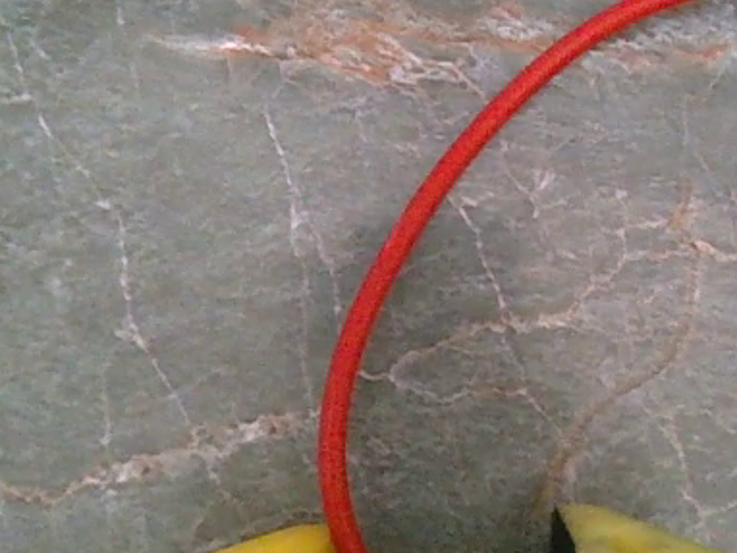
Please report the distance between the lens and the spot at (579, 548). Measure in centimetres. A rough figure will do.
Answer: 8 cm
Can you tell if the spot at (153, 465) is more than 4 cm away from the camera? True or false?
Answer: true
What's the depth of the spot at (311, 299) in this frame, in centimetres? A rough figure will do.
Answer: 10 cm
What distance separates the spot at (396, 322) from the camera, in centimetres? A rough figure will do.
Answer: 10 cm
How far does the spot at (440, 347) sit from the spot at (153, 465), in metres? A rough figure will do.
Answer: 0.04 m
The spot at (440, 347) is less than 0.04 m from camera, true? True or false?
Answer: false
